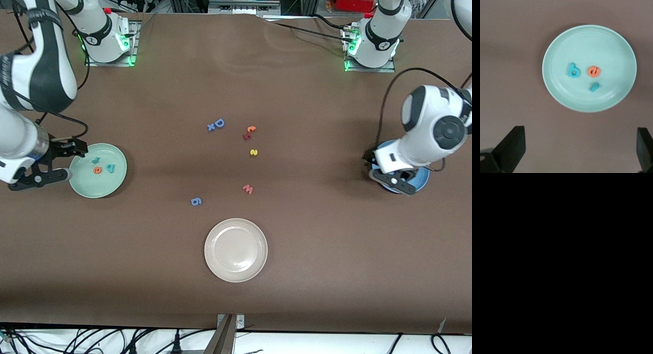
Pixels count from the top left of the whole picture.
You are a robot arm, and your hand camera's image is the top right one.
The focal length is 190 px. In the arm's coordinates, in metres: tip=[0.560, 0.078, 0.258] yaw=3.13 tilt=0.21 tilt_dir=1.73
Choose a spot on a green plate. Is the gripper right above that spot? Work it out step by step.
Green plate: at (608, 51)
Spot straight below the gripper: (584, 52)
Error right in the image ≈ 0.051 m
Error up in the image ≈ 0.000 m
Image right, in the arm's axes = (cos(yaw), sin(yaw)) = (cos(3.13), sin(3.13)) = (-1.000, 0.012)
Image up, in the arm's axes = (-sin(yaw), cos(yaw)) = (-0.012, -1.000)
Move = error right * image right + error up * image up = 0.051 * (-1.000, 0.012) + 0.000 * (-0.012, -1.000) = (-0.051, 0.001) m
Target = tip + move = (0.560, 0.078) + (-0.051, 0.001) = (0.509, 0.079) m
Length of the move = sqrt((-0.051)^2 + 0.001^2) = 0.051 m
Lined up (within 0.02 m)? 0.051 >= 0.02, so no
